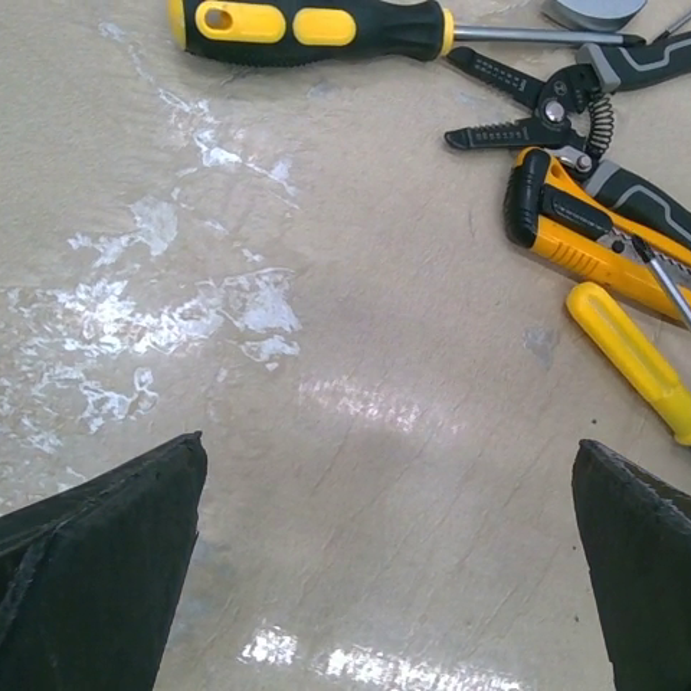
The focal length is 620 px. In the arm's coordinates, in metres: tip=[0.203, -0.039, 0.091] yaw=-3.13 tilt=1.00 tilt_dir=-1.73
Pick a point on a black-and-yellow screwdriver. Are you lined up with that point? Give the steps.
Black-and-yellow screwdriver: pixel (275, 32)
Spot straight below the gripper: (339, 447)
Gap right in the image: about -0.030 m
Gap up in the image: about 0.141 m
Image right, in the arm's axes = (cos(yaw), sin(yaw)) = (cos(-3.13), sin(-3.13)) = (-1.000, -0.012)
Image up, in the arm's axes = (-sin(yaw), cos(yaw)) = (0.012, -1.000)
Move = gap right * image right + gap up * image up = -0.030 * (-1.000, -0.012) + 0.141 * (0.012, -1.000) = (0.032, -0.141) m
New position = tip + move = (0.203, -0.039) + (0.032, -0.141) = (0.235, -0.180) m
Distance to move = sqrt(0.032^2 + (-0.141)^2) = 0.145 m
Lined up (within 0.02 m)? 0.145 >= 0.02, so no
